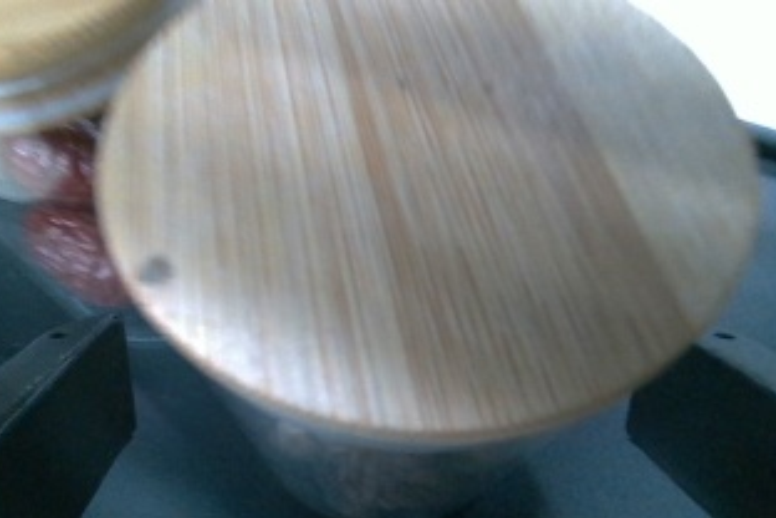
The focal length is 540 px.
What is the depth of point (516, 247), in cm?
4.9
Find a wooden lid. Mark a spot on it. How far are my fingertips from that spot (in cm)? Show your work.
Where the fingertips would meet: pixel (372, 329), depth ~ 11.2 cm
Wooden lid: pixel (431, 185), depth ~ 5.3 cm
Forward = object depth - fingertip depth = 5.3 - 11.2 = -5.9 cm
Right of the fingertips ~ 0.1 cm
Down from the fingertips ~ -1.8 cm
Total distance = sqrt(forward**2 + right**2 + down**2) = sqrt((-5.9)**2 + 0.1**2 + (-1.8)**2) = 6.2 cm
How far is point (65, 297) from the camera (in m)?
0.15
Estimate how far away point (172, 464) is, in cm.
12.7
